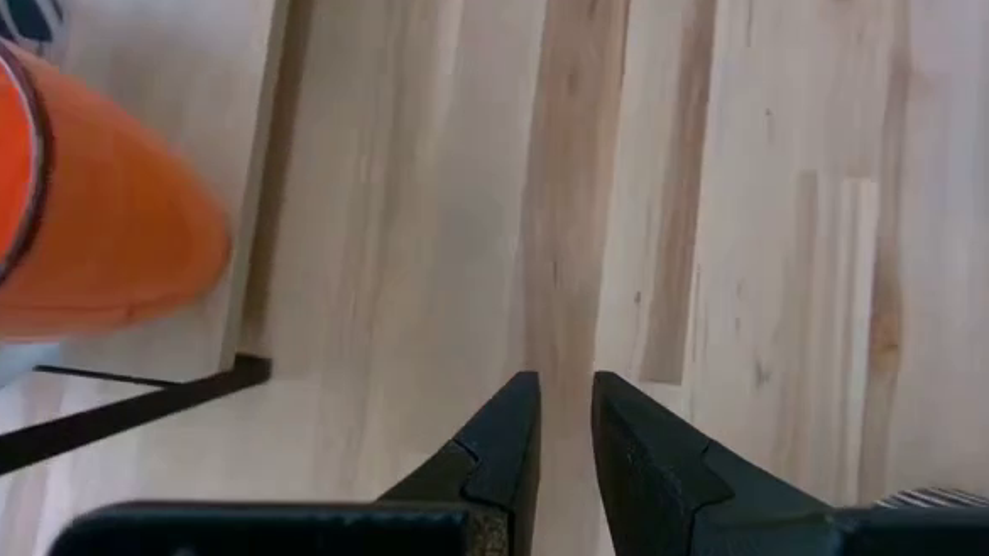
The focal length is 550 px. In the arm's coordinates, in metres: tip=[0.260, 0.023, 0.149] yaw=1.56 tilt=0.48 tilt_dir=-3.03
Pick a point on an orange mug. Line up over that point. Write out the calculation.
Orange mug: pixel (103, 239)
Going straight down, the gripper lands at: (565, 382)
Offset right in the picture ~ -0.133 m
Offset up in the picture ~ 0.044 m
Picture right, in the arm's axes = (cos(yaw), sin(yaw)) = (cos(1.56), sin(1.56)) = (0.011, 1.000)
Picture up, in the arm's axes = (-sin(yaw), cos(yaw)) = (-1.000, 0.011)
Move = offset right * picture right + offset up * picture up = -0.133 * (0.011, 1.000) + 0.044 * (-1.000, 0.011) = (-0.045, -0.133) m
Target = tip + move = (0.260, 0.023) + (-0.045, -0.133) = (0.215, -0.110) m
Length of the move = sqrt((-0.045)**2 + (-0.133)**2) = 0.140 m
Lined up before moving (within 0.02 m)? 0.140 >= 0.02, so no
